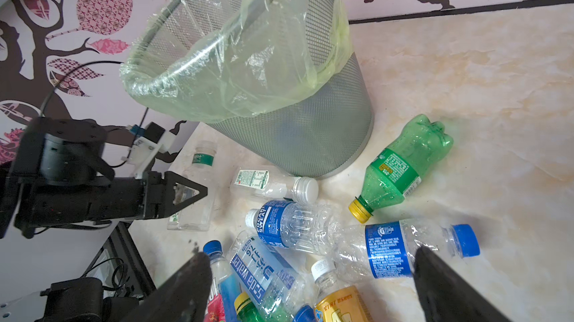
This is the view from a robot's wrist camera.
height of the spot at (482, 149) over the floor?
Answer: About 0.000 m.
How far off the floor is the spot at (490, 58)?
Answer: About 0.000 m.
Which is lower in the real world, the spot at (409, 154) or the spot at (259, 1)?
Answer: The spot at (409, 154).
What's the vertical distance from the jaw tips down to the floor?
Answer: About 0.242 m.
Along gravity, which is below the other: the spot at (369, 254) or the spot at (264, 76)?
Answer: The spot at (369, 254).
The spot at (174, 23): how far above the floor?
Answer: About 0.265 m.
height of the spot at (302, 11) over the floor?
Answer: About 0.257 m.
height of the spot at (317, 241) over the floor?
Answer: About 0.053 m.
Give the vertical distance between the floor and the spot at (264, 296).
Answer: About 0.056 m.
